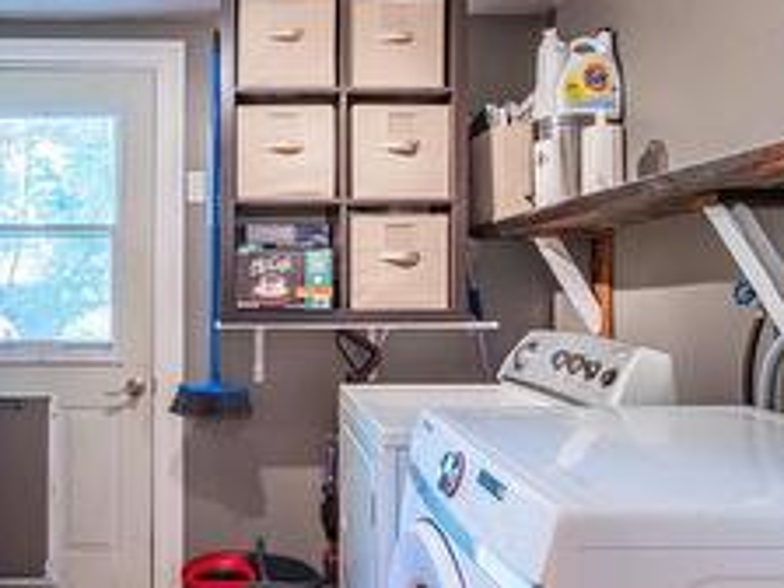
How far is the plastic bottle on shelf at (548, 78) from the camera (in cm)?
248.4
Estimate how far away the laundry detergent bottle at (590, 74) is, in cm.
236.5
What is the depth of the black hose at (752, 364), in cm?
190.3
